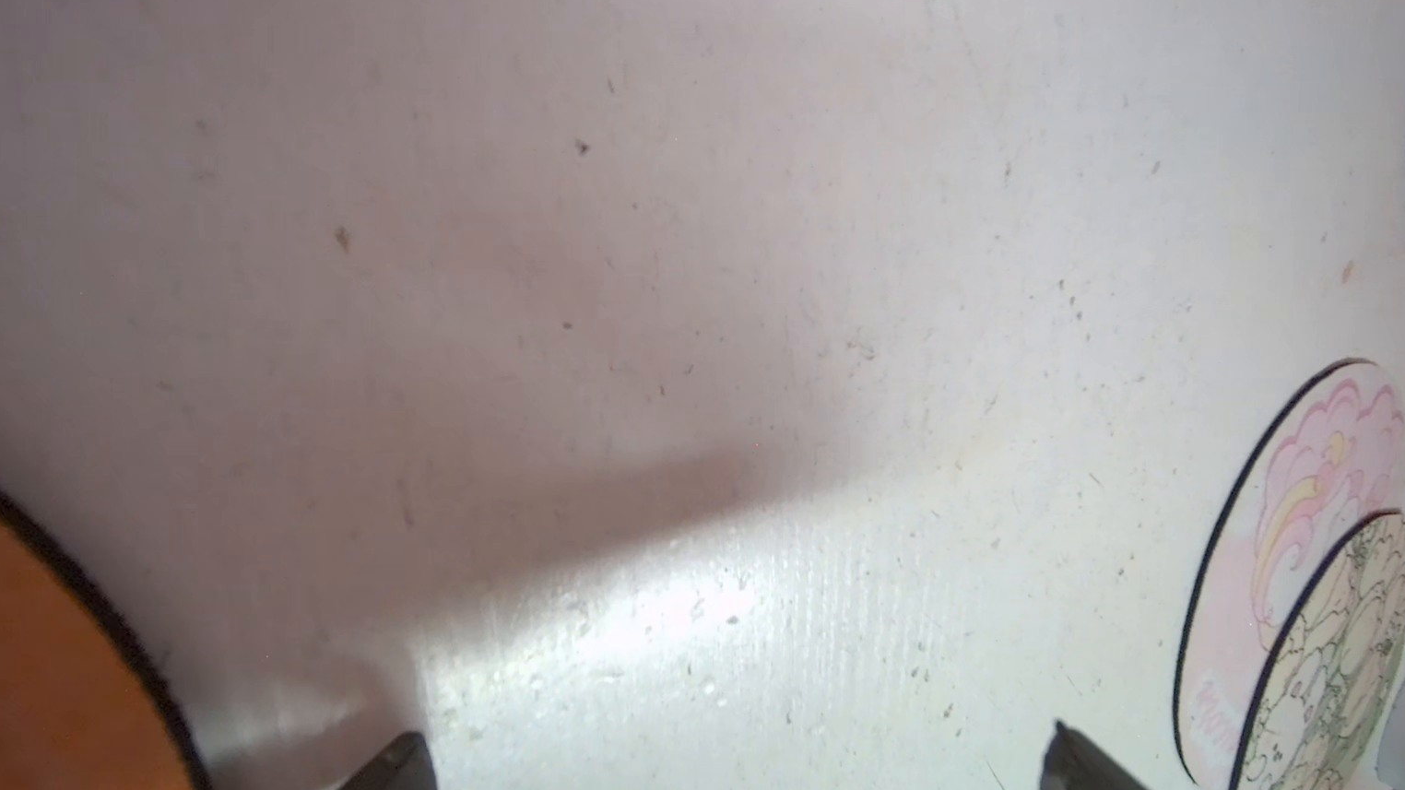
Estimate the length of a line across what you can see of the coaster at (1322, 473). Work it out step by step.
Real span ≈ 16.9 cm
Edges: (1174, 728), (1386, 376)
Apparent span = √((1386 − 1174)² + (728 − 376)²) = 411 px
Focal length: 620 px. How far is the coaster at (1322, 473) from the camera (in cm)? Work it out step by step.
Depth = focal length × real span / apparent span = 620 × 16.9 / 411 = 25.5 cm
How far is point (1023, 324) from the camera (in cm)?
15.1
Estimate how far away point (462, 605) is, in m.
0.101
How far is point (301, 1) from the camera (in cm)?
7.7
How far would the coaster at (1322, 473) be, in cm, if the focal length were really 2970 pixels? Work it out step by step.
Depth = focal length × real span / apparent span = 2970 × 16.9 / 411 = 122.1 cm
